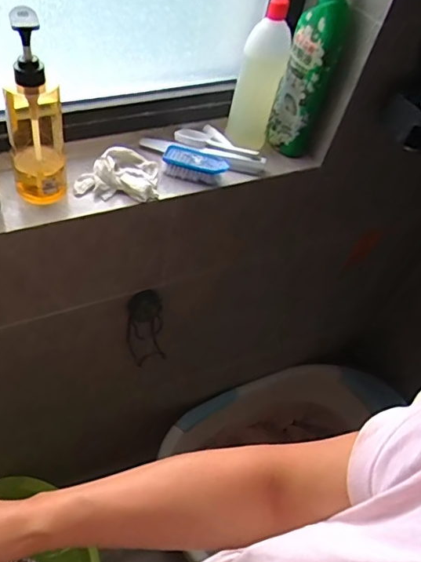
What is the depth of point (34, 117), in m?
0.57
